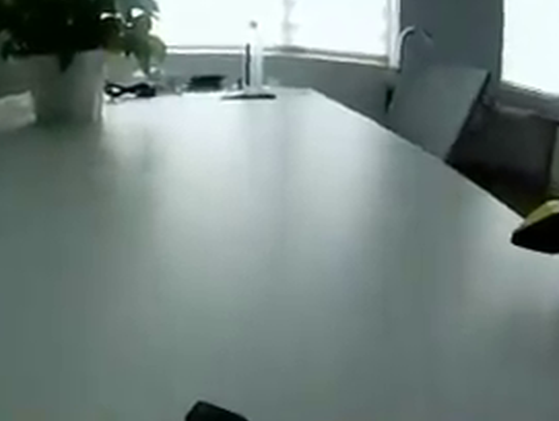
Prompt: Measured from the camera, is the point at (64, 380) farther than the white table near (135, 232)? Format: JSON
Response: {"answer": false}

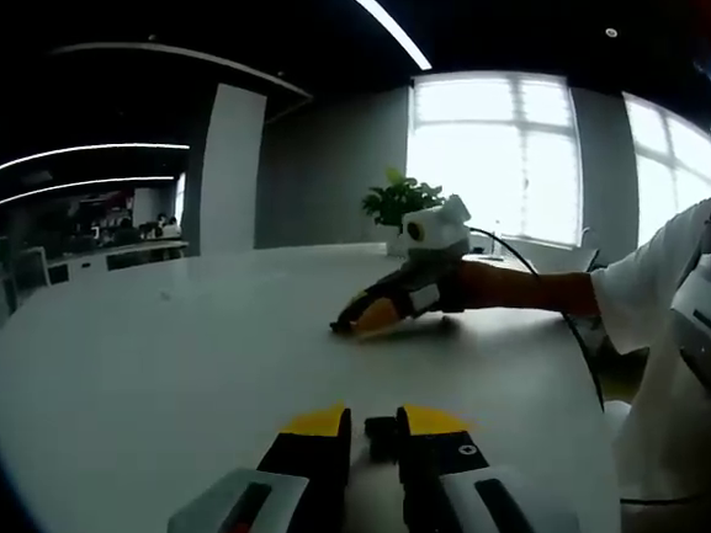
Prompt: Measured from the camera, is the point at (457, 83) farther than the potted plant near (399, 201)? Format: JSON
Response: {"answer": true}

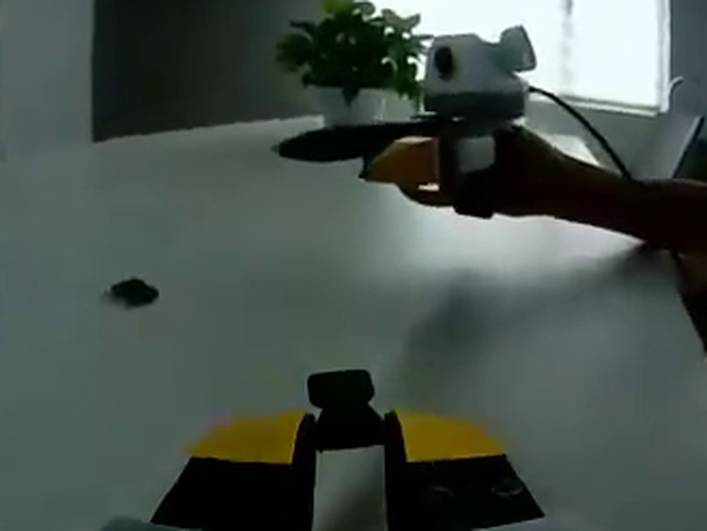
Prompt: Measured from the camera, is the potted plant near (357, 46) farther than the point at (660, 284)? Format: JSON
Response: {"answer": true}

